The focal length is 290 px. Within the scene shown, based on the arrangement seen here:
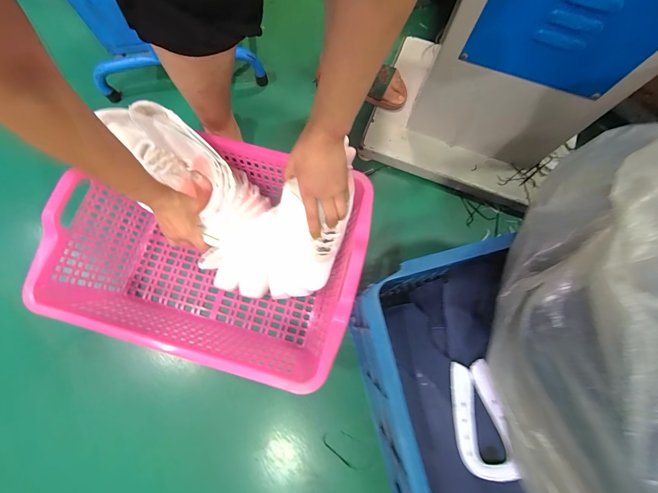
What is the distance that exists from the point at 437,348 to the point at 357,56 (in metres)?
0.349

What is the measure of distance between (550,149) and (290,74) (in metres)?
0.623

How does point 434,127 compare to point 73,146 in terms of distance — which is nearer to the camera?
point 73,146

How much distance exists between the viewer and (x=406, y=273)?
346 millimetres

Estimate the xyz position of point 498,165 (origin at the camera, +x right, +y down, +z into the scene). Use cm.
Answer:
(37.7, -18.1, 67.0)

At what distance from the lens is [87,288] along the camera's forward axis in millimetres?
539

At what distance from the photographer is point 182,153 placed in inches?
19.62

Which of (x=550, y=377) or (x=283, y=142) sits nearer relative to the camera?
(x=550, y=377)

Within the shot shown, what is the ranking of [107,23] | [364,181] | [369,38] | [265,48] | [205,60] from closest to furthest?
[369,38]
[205,60]
[364,181]
[107,23]
[265,48]

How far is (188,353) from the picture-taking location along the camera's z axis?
445 millimetres

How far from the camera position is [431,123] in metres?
0.646

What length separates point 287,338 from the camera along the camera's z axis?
23.72 inches

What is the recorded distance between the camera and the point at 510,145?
62.1cm

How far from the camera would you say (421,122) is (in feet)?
2.137

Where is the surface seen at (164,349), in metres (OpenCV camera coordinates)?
(-0.255, 0.159, 0.446)

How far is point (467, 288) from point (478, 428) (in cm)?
16.0

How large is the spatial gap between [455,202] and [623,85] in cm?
31.6

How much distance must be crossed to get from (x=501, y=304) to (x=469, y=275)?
0.390ft

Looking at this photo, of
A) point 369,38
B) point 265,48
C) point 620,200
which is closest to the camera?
point 620,200

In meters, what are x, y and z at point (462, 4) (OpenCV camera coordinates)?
(0.191, -0.347, 0.430)

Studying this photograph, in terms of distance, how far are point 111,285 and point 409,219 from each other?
64.6cm

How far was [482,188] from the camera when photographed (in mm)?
662

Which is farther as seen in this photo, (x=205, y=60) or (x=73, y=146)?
(x=205, y=60)
